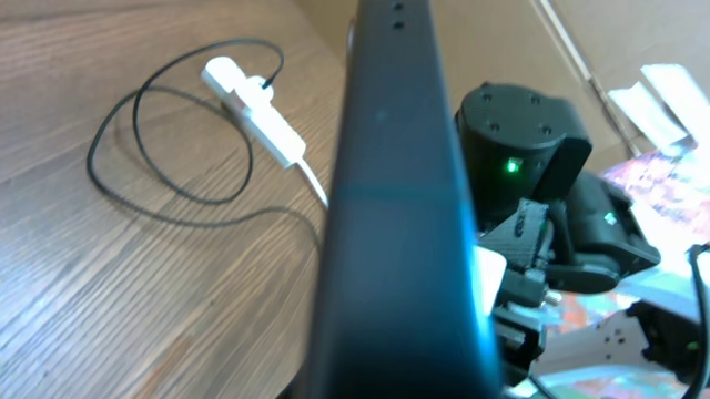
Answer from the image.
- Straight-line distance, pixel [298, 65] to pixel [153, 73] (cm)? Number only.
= 34.4
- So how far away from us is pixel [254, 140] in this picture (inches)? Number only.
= 23.6
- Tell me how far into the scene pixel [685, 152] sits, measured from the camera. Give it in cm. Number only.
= 80.4
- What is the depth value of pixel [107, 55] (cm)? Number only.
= 47.2
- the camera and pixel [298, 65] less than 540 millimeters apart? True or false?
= false
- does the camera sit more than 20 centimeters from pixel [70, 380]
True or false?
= true
